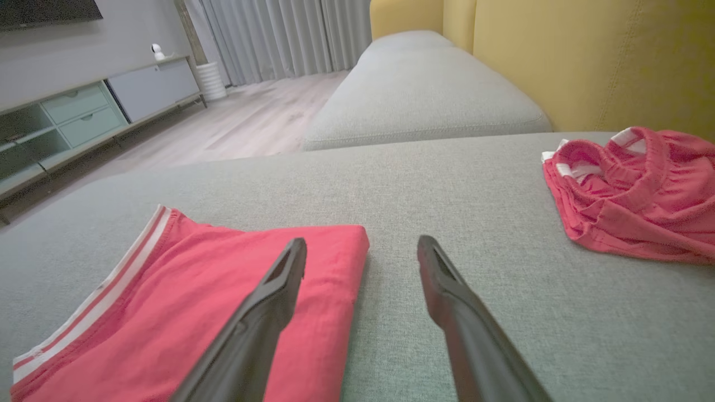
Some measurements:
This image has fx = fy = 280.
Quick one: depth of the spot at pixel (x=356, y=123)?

Somewhere near 606 mm.

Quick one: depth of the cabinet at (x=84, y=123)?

Somewhere near 1680 mm.

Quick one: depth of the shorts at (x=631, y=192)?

Somewhere near 189 mm.

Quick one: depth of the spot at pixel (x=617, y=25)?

Somewhere near 397 mm.

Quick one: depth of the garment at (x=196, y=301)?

Somewhere near 181 mm.

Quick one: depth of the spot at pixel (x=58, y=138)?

Somewhere near 1546 mm.

